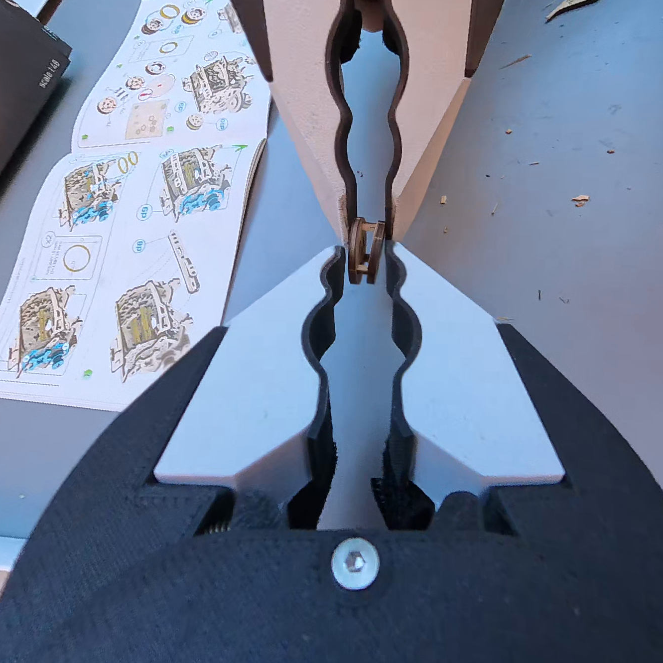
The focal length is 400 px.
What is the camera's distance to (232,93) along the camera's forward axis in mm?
233

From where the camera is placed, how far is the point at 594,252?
15.1 centimetres

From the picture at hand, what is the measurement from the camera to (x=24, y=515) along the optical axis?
199 mm

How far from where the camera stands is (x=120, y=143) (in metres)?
0.256

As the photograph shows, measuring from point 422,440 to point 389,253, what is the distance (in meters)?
0.067

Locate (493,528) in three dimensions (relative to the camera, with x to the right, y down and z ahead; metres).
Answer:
(0.026, 0.030, 0.065)

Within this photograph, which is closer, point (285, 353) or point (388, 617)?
point (388, 617)

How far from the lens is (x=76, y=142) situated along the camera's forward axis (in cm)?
26.7

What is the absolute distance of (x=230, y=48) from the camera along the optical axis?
252mm

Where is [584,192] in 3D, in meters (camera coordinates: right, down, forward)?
(0.110, -0.060, 0.158)

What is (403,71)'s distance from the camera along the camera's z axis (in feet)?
0.389

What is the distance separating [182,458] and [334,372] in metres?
0.103

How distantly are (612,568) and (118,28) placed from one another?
1.370ft

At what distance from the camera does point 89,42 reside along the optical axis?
307 millimetres

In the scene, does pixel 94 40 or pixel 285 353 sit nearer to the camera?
pixel 285 353

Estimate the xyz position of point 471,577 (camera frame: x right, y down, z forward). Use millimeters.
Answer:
(18, 29, 51)

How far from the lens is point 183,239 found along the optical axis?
215 mm

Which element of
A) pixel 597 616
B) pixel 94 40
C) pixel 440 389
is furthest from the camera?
pixel 94 40

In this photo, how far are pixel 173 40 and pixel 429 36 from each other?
0.248 m

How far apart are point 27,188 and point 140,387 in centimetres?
17.6

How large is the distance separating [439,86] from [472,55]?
0.013 meters

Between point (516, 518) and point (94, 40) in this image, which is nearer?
point (516, 518)

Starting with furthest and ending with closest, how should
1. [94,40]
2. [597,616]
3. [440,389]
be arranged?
[94,40]
[440,389]
[597,616]
